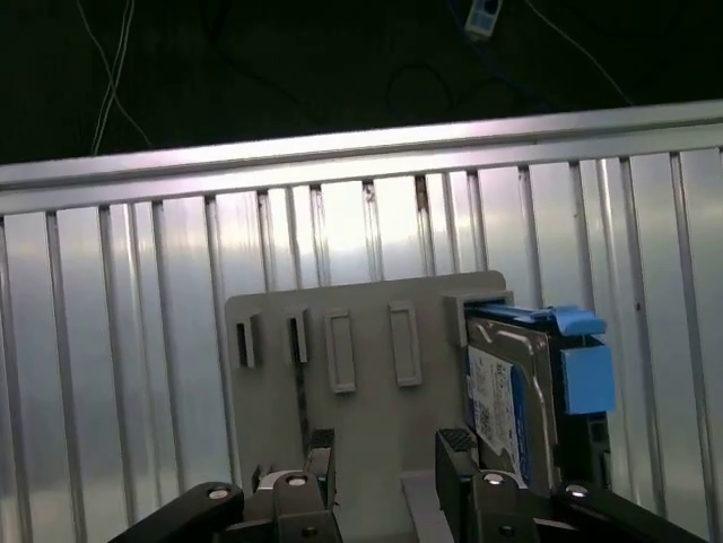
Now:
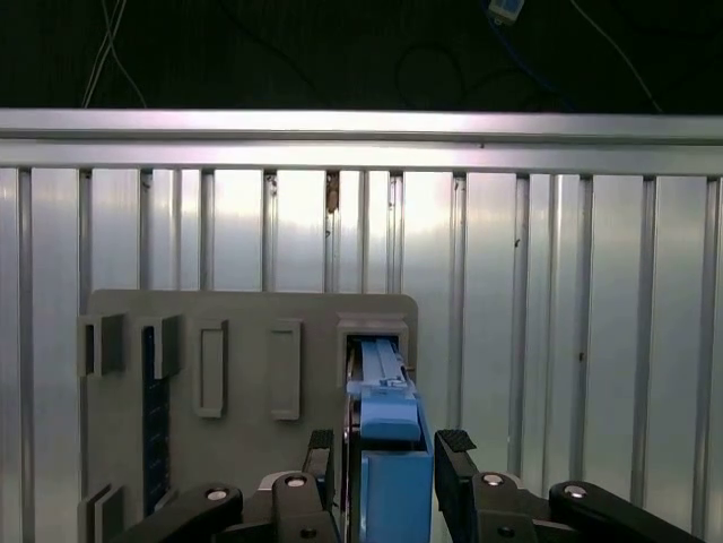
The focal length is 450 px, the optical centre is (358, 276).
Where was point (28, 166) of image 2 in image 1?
[160, 199]
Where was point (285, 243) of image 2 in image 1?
[387, 241]
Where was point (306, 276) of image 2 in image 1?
[408, 266]
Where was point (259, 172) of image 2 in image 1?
[359, 183]
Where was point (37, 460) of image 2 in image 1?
[190, 454]
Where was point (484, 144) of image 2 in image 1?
[537, 141]
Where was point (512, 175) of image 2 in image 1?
[565, 164]
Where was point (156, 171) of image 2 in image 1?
[271, 191]
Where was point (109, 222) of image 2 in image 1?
[235, 238]
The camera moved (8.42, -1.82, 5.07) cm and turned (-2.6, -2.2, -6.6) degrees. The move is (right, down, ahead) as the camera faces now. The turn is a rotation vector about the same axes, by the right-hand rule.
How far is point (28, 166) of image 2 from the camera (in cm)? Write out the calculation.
Same point in image 1: (160, 199)
Lens distortion: small
Corrected for the turn = (160, 199) rotated by (2.6, 2.2, 6.6) degrees = (190, 158)
Disparity in x = 190 - 28 = 162 px
Pixels from centre = 190 - 358 = -168 px
Depth = (focal length * move right - pixels from centre * move ahead) / disparity = (450 * 8.42 - (-168) * 5.07) / 162 = (3789 - (-851.76)) / 162 = 4640.76 / 162 = 28.6 cm
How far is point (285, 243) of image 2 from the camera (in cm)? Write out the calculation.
Same point in image 1: (387, 241)
Lens distortion: small
Corrected for the turn = (387, 241) rotated by (2.6, 2.2, 6.6) degrees = (410, 225)
Disparity in x = 410 - 285 = 125 px
Pixels from centre = 410 - 358 = 52 px
Depth = (focal length * move right - pixels from centre * move ahead) / disparity = (450 * 8.42 - 52 * 5.07) / 125 = (3789 - 263.64) / 125 = 3525.36 / 125 = 28.2 cm
